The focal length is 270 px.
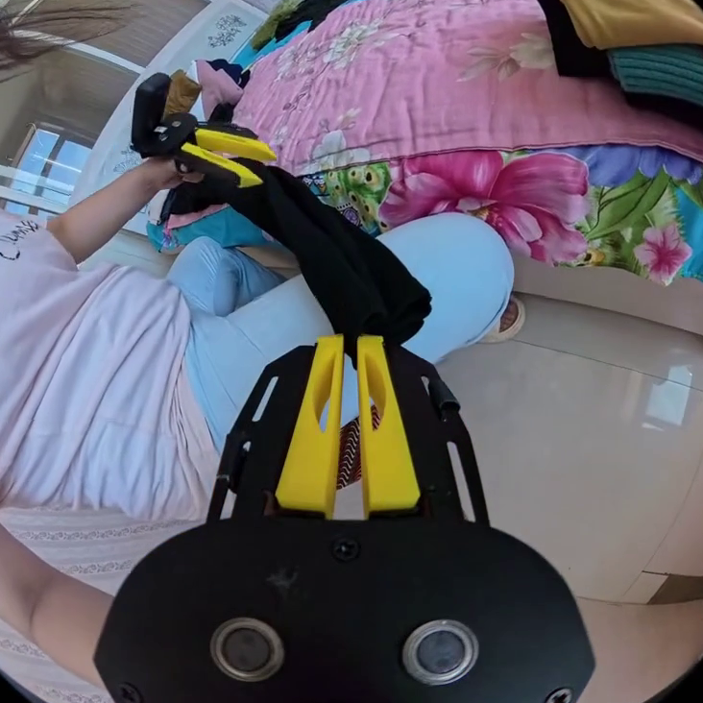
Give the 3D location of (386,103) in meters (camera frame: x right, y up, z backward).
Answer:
(0.048, 0.321, -0.254)

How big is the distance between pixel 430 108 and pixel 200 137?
0.268m

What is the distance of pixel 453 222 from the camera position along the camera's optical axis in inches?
9.83

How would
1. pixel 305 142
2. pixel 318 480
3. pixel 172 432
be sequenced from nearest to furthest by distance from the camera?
pixel 318 480 → pixel 172 432 → pixel 305 142

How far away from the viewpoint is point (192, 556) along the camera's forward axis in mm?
41

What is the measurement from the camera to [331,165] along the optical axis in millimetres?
325

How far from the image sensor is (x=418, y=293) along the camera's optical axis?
155 millimetres

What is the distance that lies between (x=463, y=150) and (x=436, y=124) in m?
0.048

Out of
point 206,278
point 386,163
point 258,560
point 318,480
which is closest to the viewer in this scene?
point 258,560

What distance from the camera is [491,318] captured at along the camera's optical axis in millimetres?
275

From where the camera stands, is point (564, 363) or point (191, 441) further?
point (564, 363)

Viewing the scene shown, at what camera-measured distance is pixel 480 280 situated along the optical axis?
0.812 ft

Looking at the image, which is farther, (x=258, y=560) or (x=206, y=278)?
(x=206, y=278)

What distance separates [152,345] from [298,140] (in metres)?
0.389

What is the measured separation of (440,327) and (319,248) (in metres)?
0.143

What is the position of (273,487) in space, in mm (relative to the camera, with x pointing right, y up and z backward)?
(-20, -35, -62)

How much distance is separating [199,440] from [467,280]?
12.38 inches

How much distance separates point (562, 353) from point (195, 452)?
77.0 centimetres

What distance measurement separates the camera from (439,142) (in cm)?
22.9

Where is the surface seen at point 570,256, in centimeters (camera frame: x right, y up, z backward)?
(24.2, 10.0, -22.3)

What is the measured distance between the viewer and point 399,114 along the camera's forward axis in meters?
0.246

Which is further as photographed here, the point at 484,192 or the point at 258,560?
the point at 484,192

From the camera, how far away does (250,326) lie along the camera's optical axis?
0.280 m
